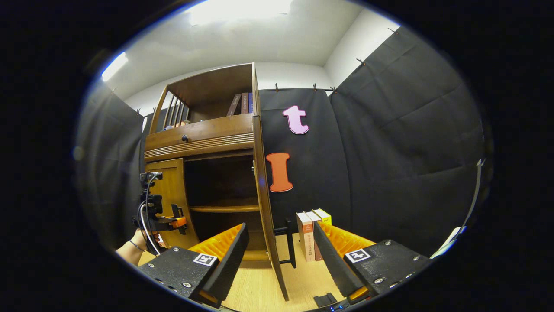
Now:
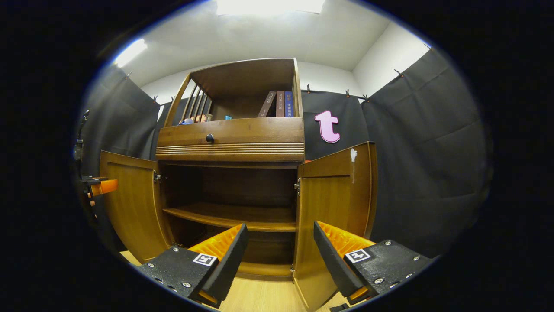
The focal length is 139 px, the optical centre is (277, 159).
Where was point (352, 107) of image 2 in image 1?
[320, 99]
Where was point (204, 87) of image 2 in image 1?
[181, 96]
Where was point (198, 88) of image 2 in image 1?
[175, 98]
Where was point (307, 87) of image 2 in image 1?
[275, 86]
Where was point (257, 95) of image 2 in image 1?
[227, 99]
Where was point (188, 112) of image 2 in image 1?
[168, 120]
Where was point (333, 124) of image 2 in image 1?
[301, 117]
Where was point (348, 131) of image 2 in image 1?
[316, 122]
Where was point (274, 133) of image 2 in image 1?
[234, 128]
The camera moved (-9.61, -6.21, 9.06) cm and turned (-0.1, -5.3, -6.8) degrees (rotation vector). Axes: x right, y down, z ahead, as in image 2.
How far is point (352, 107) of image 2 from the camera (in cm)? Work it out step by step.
Same point in image 1: (320, 99)
Lens distortion: too large to triangulate
Depth by eye ≈ 109.6 cm
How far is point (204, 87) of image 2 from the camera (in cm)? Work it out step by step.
Same point in image 1: (181, 96)
Lens distortion: too large to triangulate
Depth by eye ≈ 73.2 cm
